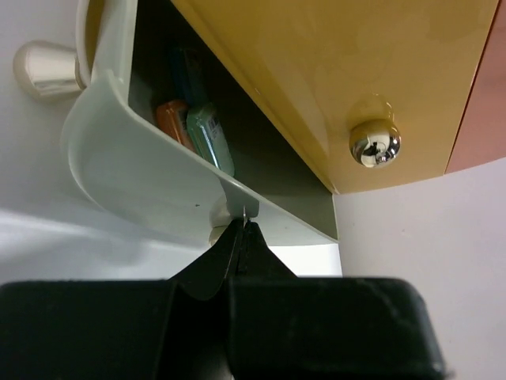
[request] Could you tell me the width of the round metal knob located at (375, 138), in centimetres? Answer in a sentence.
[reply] The physical width of the round metal knob located at (375, 138) comes out to 2.1 cm.
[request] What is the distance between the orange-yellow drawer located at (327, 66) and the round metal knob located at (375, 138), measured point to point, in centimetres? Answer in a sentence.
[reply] Between the orange-yellow drawer located at (327, 66) and the round metal knob located at (375, 138), the distance is 4.3 cm.
